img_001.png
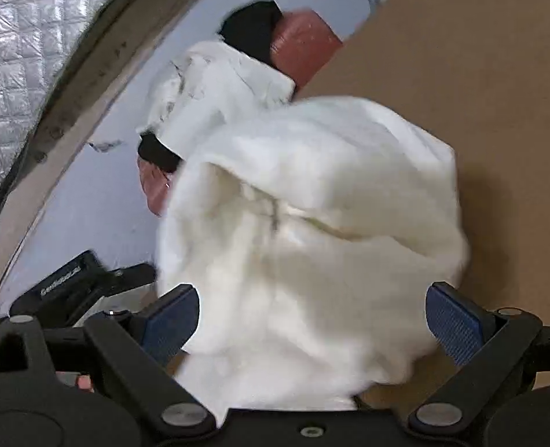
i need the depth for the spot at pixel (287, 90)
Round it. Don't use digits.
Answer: sixty-seven centimetres
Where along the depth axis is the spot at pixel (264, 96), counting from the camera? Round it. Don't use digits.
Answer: sixty-six centimetres
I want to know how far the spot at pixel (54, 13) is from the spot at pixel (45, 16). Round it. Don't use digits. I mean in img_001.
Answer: two centimetres
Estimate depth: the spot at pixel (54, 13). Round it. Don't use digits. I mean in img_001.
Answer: sixty-eight centimetres
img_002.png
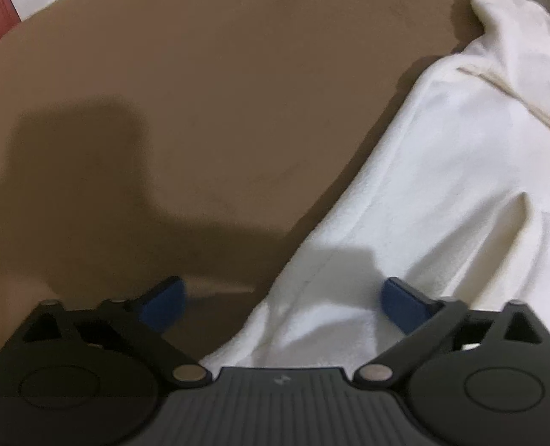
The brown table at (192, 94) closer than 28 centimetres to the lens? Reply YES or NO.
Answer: YES
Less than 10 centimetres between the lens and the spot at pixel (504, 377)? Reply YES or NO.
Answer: YES
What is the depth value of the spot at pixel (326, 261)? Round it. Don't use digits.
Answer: fifteen centimetres
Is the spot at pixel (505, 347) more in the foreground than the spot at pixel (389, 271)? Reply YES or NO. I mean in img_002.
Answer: YES
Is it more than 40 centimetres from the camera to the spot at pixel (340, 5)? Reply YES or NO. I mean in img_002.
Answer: NO
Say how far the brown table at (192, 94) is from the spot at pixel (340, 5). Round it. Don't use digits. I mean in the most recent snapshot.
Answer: fifteen centimetres
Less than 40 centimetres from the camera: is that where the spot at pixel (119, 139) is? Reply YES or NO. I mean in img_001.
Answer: NO
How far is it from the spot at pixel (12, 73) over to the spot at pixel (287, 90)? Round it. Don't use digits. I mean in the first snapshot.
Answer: fifty-four centimetres
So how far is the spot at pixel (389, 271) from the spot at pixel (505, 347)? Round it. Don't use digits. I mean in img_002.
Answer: ten centimetres
